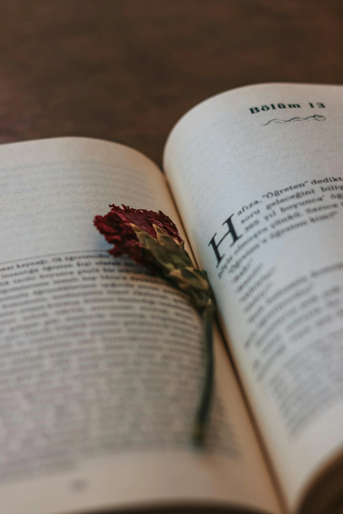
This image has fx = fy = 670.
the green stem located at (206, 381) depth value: 25.3 centimeters
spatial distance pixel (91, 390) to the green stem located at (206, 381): 4.4 centimeters
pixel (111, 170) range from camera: 33.4 centimeters
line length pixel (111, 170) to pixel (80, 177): 1.8 centimeters
